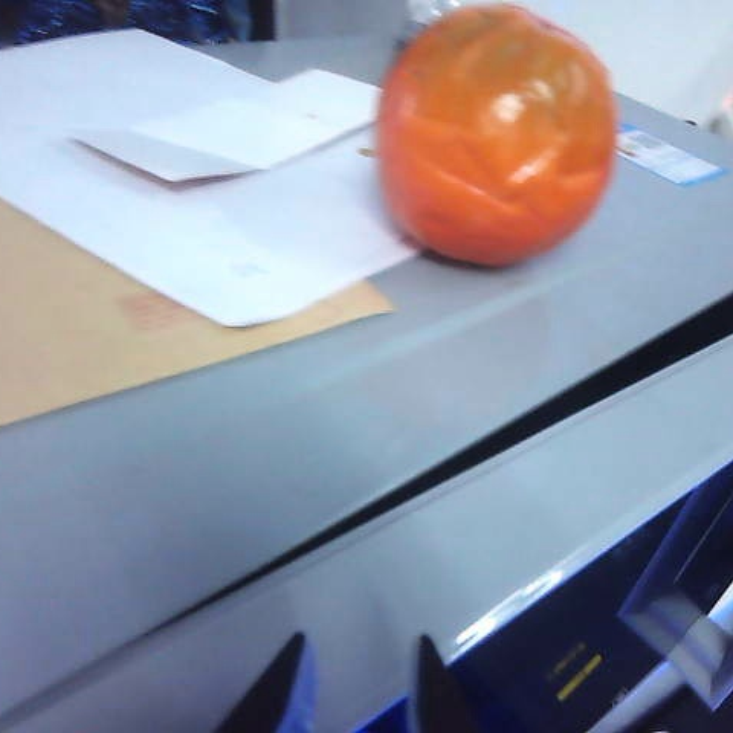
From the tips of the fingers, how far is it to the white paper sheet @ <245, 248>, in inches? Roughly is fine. 6 inches.
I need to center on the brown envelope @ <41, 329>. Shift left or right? Left.
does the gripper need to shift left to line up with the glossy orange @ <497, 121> No.
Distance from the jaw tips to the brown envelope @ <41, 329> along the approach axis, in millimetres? 85 millimetres.
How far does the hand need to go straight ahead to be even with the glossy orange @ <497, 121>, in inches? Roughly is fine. 5 inches.
